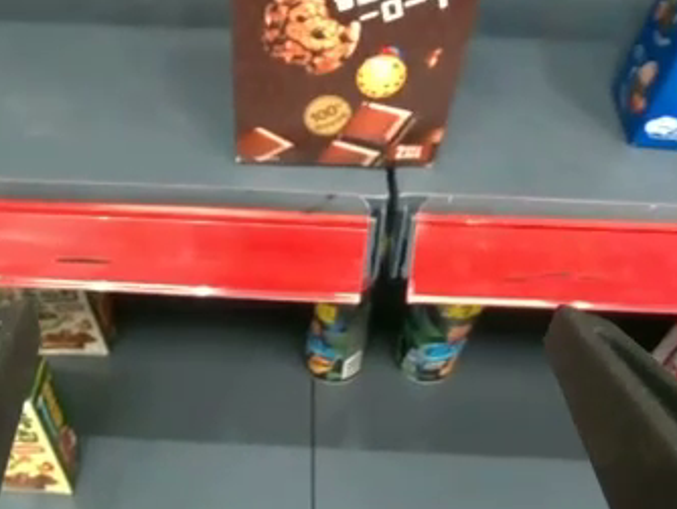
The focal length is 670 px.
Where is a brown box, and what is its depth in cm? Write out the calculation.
Location: (349, 47)
Edges: (234, 73), (457, 73)
Apparent span = 457 - 234 = 223 px
Real span ~ 8.7 cm
Distance from the camera = focal length * real span / apparent span = 670 * 8.7 / 223 = 26.1 cm
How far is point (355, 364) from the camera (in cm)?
68.7
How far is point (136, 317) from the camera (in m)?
0.75
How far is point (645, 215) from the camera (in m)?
0.28
